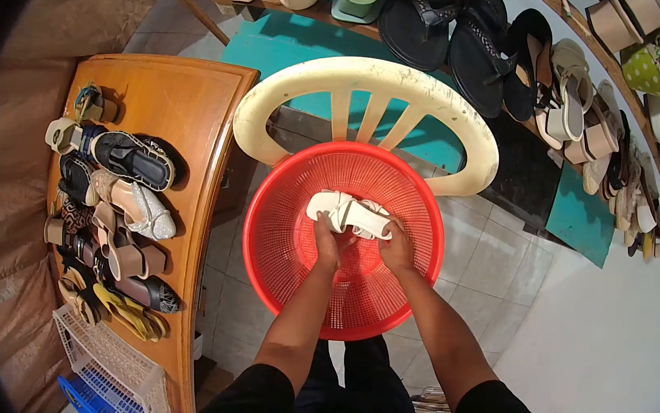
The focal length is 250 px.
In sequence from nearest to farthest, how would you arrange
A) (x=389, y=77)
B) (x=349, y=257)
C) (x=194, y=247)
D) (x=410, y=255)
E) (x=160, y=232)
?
(x=389, y=77)
(x=160, y=232)
(x=194, y=247)
(x=410, y=255)
(x=349, y=257)

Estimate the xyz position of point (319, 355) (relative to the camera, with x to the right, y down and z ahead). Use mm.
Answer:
(-34, 386, 570)

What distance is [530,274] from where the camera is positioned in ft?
3.834

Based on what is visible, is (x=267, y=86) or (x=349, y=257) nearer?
(x=267, y=86)

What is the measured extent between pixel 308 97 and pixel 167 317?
603 millimetres

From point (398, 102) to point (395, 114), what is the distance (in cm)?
3.9

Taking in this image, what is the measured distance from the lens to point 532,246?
113.4cm

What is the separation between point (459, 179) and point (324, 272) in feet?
1.104

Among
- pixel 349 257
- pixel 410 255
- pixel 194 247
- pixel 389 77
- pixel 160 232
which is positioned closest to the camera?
pixel 389 77

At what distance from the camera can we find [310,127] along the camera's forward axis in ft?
3.639

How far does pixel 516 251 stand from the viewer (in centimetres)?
115.0

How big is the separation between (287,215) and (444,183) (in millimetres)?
411

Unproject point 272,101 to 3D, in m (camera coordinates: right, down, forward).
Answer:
(-0.083, -0.149, 0.327)

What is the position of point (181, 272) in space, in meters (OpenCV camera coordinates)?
(-0.304, 0.129, 0.433)

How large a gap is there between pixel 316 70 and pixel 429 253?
485 mm

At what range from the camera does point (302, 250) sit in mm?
731

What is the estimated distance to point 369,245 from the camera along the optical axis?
0.746 m

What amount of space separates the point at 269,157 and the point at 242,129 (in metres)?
0.149

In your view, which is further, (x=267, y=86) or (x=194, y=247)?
(x=194, y=247)

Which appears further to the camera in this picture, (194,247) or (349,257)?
(349,257)

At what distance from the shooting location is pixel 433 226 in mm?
539

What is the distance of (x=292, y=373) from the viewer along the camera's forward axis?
1.005 feet

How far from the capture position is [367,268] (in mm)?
754
